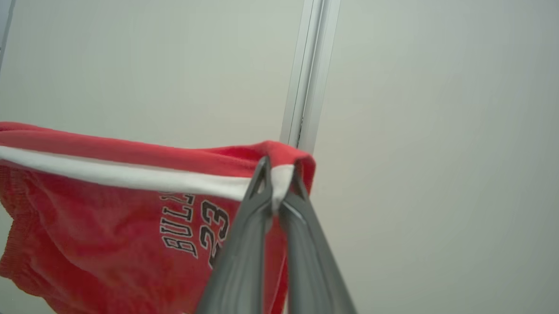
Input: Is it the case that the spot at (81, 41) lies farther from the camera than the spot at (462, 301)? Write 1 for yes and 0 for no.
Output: 1
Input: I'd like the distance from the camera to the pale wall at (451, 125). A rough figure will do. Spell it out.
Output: Four hundred four millimetres.
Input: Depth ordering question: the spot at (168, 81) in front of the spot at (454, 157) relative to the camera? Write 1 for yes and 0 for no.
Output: 0
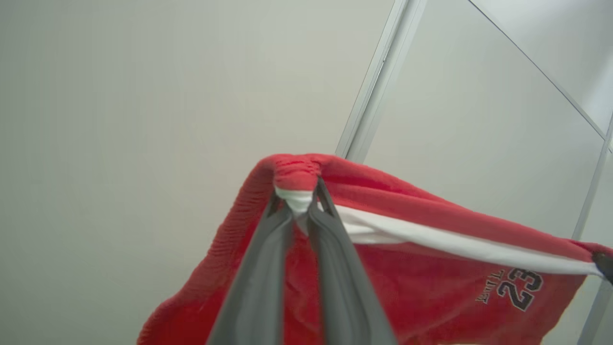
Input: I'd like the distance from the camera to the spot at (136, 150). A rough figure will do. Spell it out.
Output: Three hundred fifty-four millimetres.
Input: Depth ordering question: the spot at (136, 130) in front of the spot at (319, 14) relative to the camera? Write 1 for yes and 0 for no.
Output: 1
